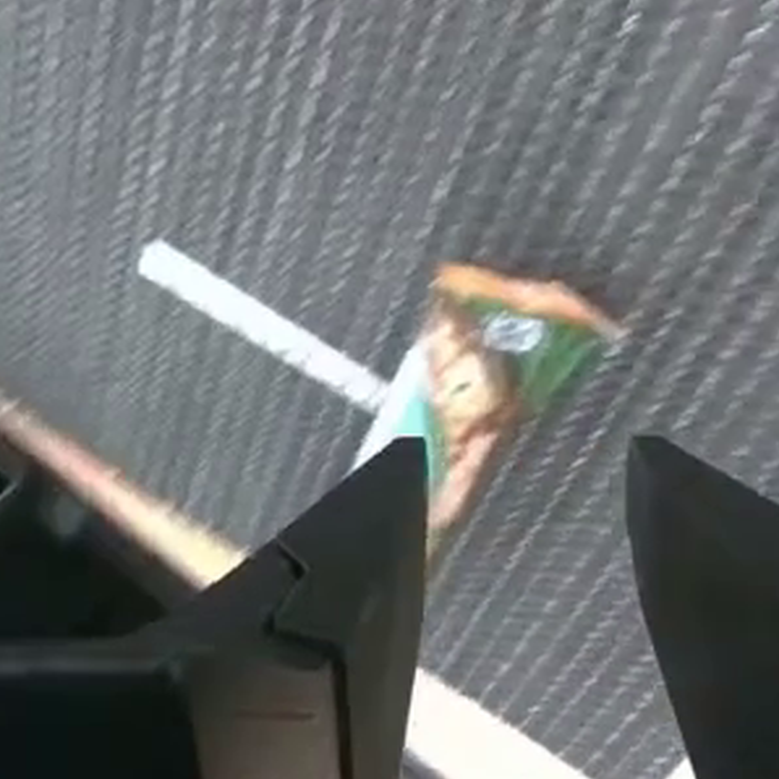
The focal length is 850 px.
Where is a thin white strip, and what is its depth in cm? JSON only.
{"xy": [262, 333], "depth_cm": 23.1}
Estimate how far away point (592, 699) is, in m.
0.245
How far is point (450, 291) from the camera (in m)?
0.193
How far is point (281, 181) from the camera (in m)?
0.208
